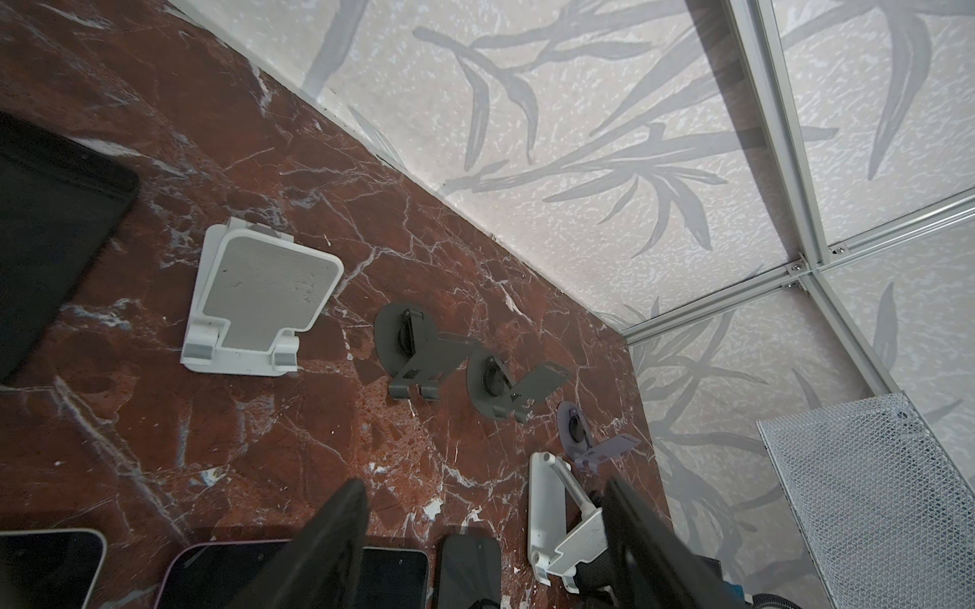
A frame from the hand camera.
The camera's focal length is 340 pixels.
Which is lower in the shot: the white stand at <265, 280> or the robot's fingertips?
the robot's fingertips
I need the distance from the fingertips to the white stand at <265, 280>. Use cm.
around 18.4 cm
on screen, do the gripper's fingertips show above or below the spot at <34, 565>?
above
